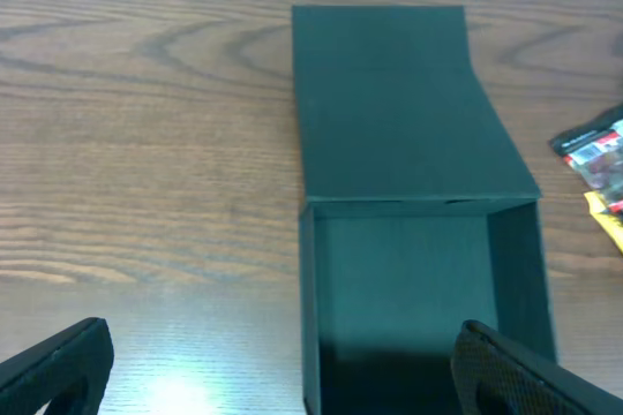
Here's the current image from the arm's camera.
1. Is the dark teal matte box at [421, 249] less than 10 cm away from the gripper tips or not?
nope
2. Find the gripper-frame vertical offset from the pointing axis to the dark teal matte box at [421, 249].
down 13.5 cm
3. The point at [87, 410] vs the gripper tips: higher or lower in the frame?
lower
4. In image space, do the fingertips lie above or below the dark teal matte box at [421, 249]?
below
